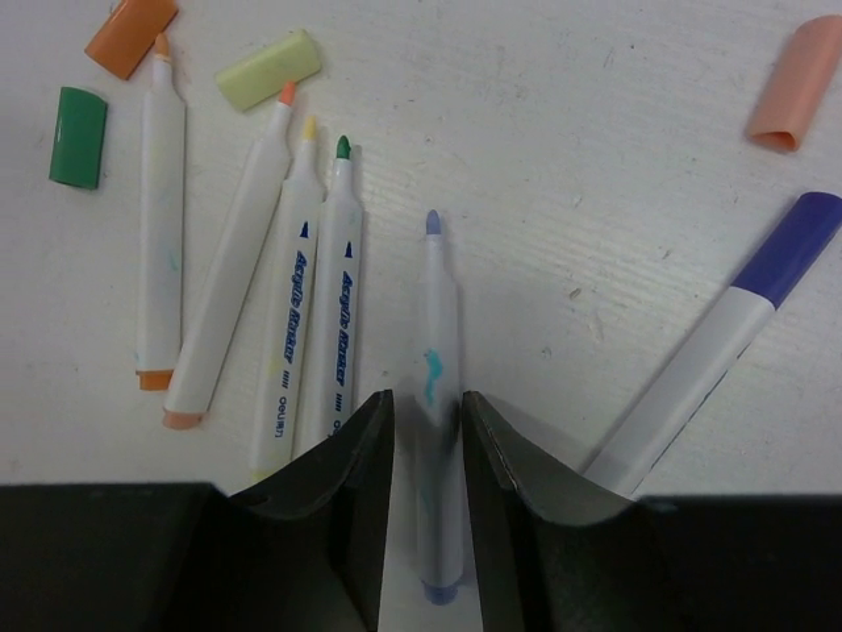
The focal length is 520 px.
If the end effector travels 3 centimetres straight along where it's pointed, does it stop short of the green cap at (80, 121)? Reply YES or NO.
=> YES
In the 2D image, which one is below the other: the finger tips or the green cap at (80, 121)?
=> the finger tips
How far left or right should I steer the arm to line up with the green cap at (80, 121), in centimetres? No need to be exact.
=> 11 centimetres left
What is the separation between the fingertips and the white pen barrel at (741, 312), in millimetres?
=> 86 millimetres
